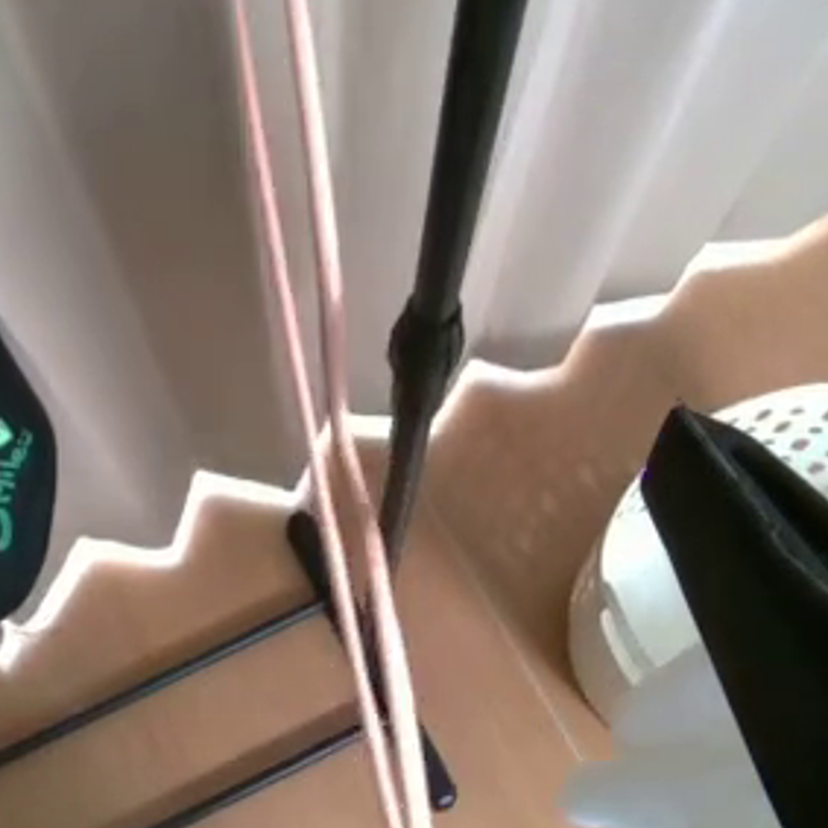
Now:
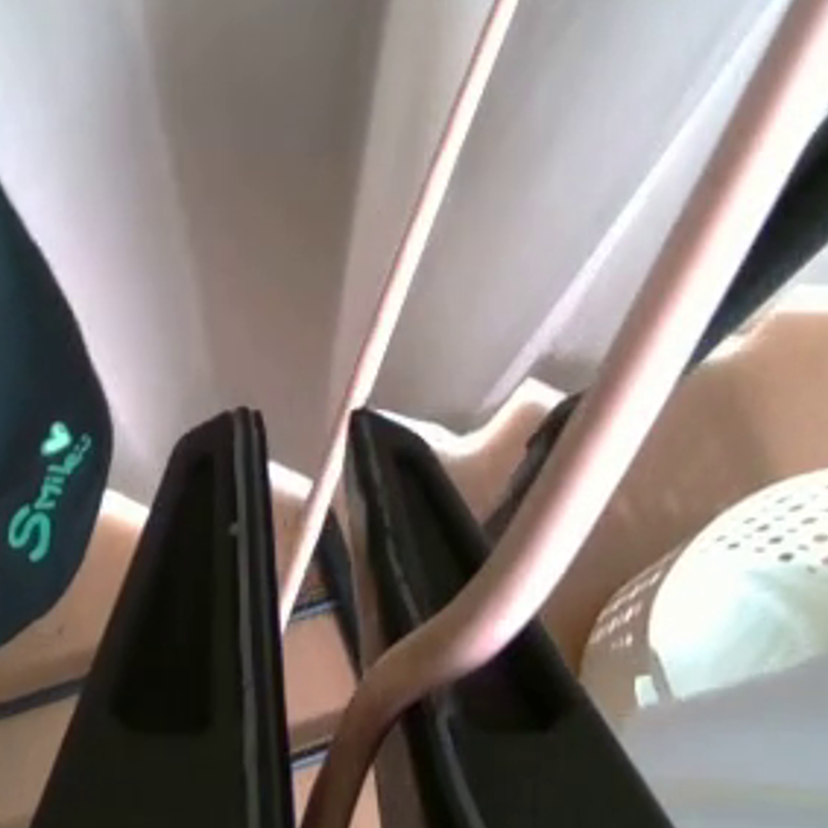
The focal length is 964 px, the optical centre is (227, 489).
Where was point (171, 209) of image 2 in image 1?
[86, 231]
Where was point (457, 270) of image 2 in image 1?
[371, 262]
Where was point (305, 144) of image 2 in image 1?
[188, 151]
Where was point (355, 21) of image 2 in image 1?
[200, 32]
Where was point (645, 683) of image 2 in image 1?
[607, 616]
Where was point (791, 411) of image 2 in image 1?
[722, 354]
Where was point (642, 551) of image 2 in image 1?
[607, 513]
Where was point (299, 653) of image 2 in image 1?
[300, 658]
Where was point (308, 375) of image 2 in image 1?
[251, 379]
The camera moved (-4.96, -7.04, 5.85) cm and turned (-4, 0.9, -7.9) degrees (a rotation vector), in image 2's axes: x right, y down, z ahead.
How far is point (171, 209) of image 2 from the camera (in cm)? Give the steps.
Same point in image 1: (86, 231)
Lens distortion: small
Without the rotation = (86, 231) rotated by (4, -0.9, 7.9) degrees = (110, 138)
Disparity in y = 138 - 209 = -71 px
Pixels from centre = 138 - 489 = -351 px
Depth = (focal length × move down - pixels from centre × move ahead) / disparity = (964 × (-7.04) - (-351) × 5.85) / (-71) = (-6786.56 - (-2053.35)) / (-71) = -4733.21 / (-71) = 66.7 cm
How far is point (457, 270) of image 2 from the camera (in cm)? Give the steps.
Same point in image 1: (371, 262)
Lens distortion: small
Without the rotation = (371, 262) rotated by (4, -0.9, 7.9) degrees = (393, 212)
Disparity in x = 393 - 457 = -64 px
Pixels from centre = 393 - 227 = 166 px
Depth = (focal length × move right - pixels from centre × move ahead) / disparity = (964 × (-4.96) - 166 × 5.85) / (-64) = (-4781.44 - 971.1) / (-64) = -5752.54 / (-64) = 89.9 cm
